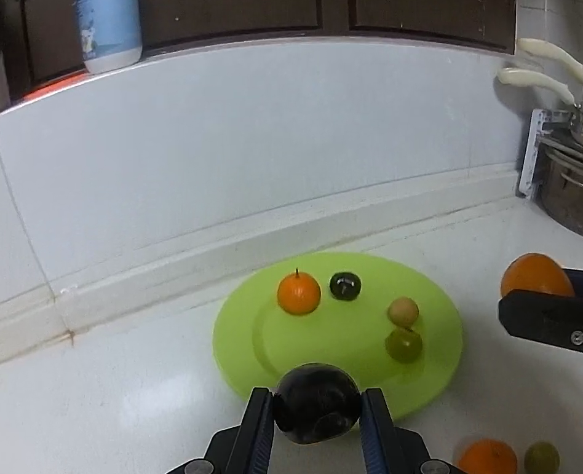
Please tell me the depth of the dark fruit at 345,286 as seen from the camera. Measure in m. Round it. I'd estimate 0.35 meters.
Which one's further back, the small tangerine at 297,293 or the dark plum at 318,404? The farther one is the small tangerine.
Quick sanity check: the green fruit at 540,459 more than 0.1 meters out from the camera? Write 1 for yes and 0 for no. 1
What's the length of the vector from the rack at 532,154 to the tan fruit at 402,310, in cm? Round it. Roughly 42 centimeters in a straight line.
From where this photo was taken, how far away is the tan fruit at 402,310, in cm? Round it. Estimated at 31 centimeters.
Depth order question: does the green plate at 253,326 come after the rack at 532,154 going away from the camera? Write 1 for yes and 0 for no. 0
